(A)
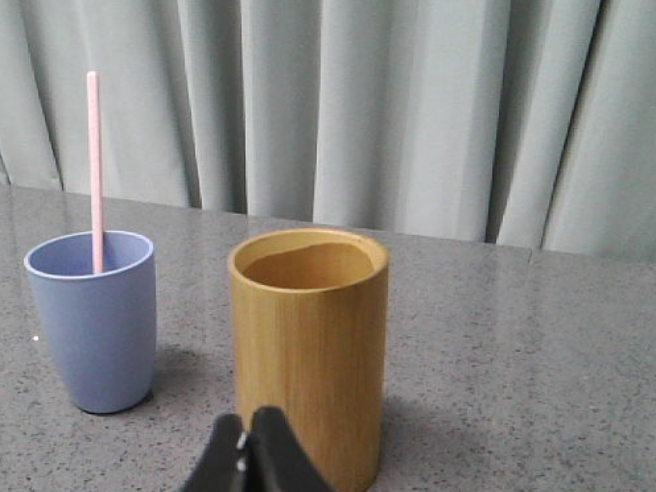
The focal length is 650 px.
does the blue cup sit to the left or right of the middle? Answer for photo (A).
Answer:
left
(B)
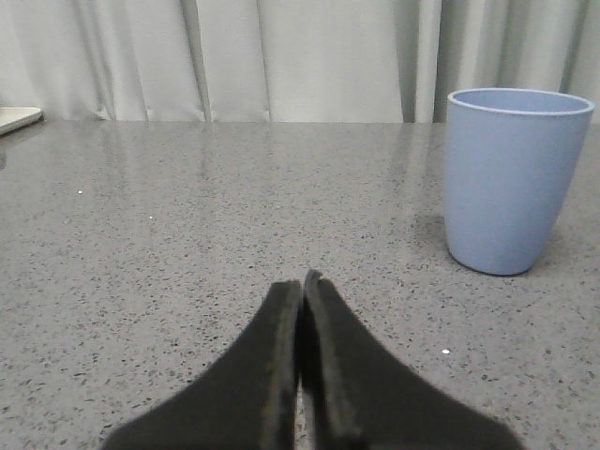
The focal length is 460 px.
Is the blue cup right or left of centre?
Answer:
right
